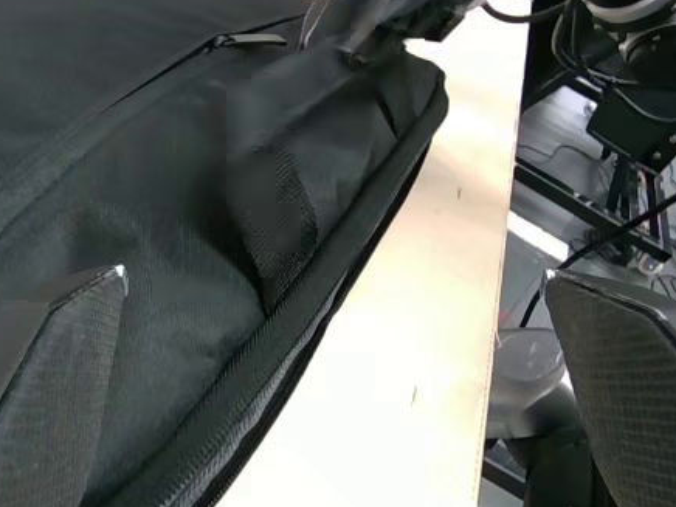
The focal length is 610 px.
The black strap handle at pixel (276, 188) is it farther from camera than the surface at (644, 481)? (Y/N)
Y.
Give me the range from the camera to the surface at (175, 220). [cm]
About 22.8 cm.
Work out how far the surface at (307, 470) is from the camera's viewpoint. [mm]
About 226 mm.
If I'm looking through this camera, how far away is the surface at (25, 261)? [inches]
About 7.7 in.
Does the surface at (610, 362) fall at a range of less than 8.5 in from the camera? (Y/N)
Y.
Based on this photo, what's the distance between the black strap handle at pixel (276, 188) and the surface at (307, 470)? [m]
About 0.111 m.
